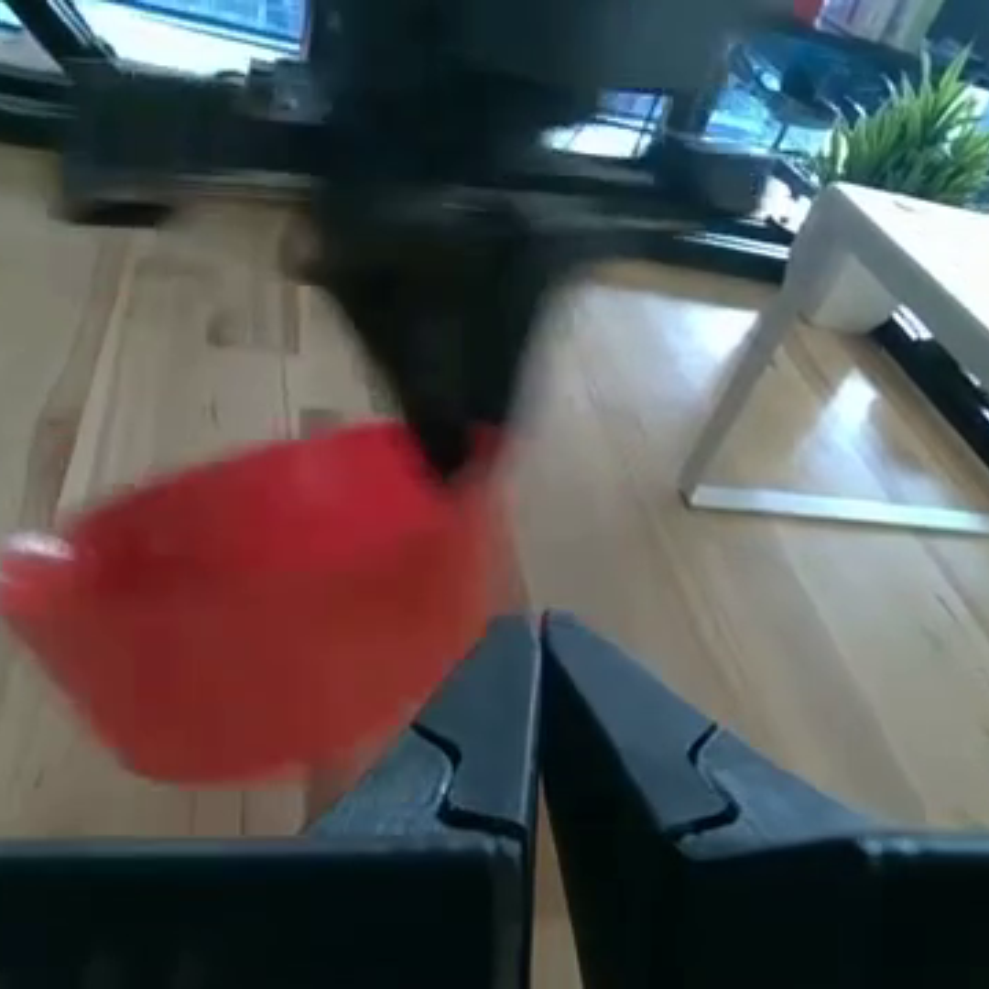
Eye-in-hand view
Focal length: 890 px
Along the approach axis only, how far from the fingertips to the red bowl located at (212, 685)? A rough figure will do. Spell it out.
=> sixty-eight millimetres
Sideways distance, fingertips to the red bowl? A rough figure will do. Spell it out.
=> sixty-three millimetres to the left
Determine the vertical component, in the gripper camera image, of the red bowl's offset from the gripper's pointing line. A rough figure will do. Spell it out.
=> forty-eight millimetres down
